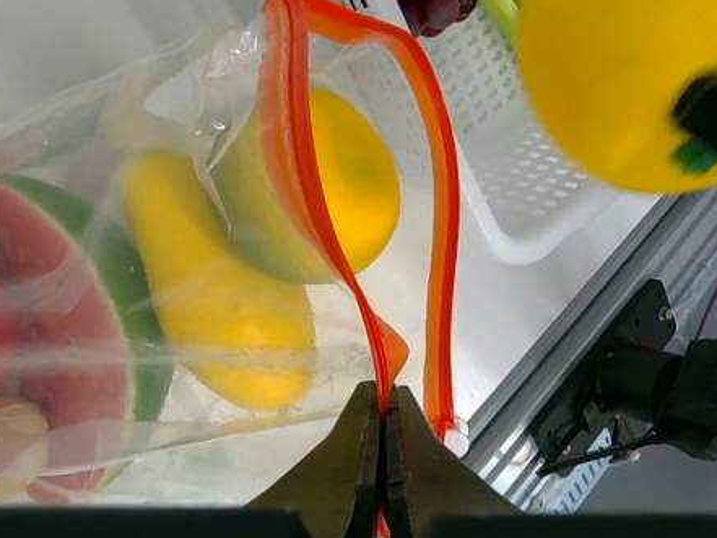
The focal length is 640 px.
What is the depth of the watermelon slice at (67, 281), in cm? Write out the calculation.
Real size ~ 12.3 cm
Edge pixels: (39, 181), (116, 450)
Size in pixels = sqrt((116 - 39)**2 + (450 - 181)**2) = 280 px
Depth = focal length * real size / size in pixels = 640 * 12.3 / 280 = 28.1 cm
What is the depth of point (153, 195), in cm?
27.1
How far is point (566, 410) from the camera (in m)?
0.535
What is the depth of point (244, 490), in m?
0.347
